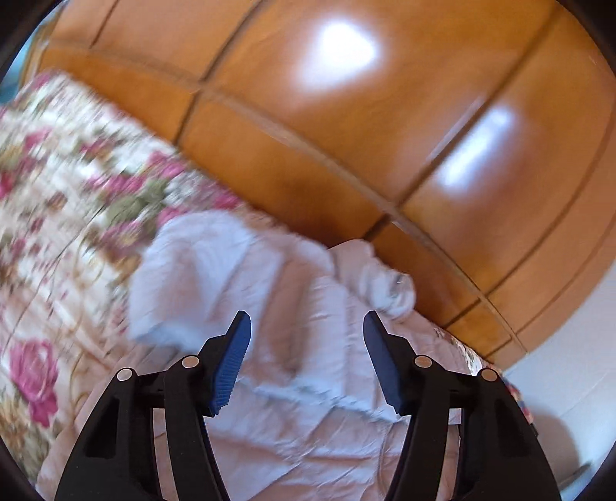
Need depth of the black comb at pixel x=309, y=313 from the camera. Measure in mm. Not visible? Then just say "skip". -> skip
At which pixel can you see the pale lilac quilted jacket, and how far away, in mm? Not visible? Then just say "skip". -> x=308, y=435, 160 millimetres
